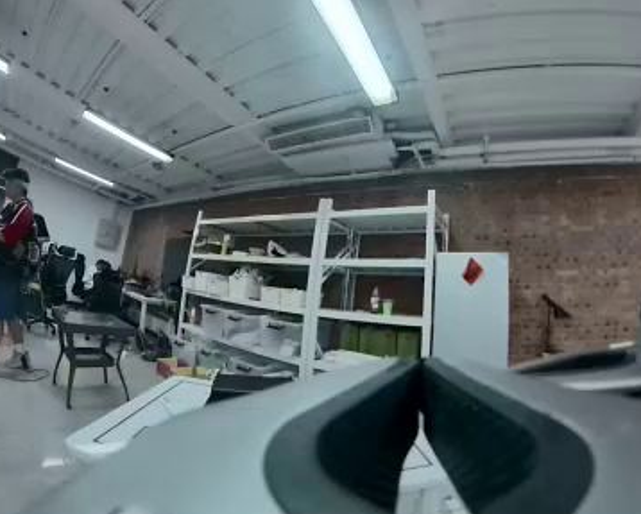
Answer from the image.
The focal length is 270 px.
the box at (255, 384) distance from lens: 0.86 m
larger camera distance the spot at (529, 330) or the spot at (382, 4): the spot at (529, 330)
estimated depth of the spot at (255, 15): 1.57 m
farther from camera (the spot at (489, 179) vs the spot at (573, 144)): the spot at (489, 179)
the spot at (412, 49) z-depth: 1.40 m
